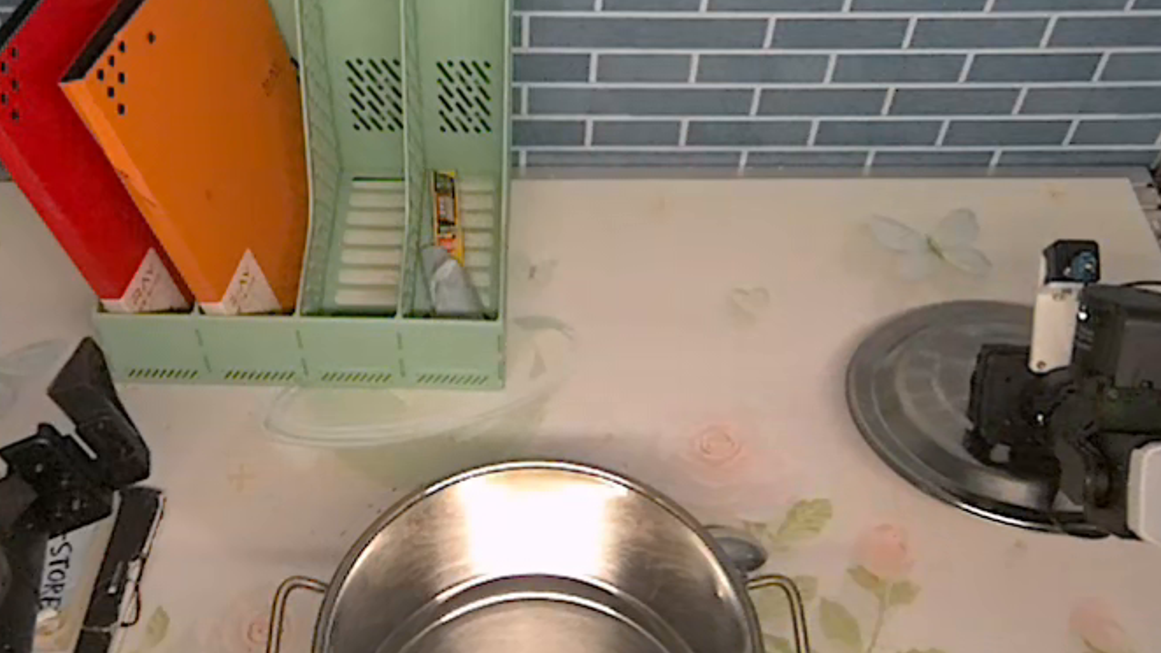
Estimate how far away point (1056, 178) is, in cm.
126.1
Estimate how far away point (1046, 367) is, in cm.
90.7
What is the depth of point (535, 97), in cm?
120.0
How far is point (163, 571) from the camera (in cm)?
97.8
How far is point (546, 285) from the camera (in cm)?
115.2
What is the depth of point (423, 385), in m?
1.061
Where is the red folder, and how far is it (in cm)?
(16, 107), 88.8 cm
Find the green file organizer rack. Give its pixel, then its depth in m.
(405, 213), 1.161 m
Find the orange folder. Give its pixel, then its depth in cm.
(195, 79), 91.7 cm
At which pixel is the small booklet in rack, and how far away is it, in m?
(453, 290), 1.119 m
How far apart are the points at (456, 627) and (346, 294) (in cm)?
33.7
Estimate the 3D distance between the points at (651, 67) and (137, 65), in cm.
47.5
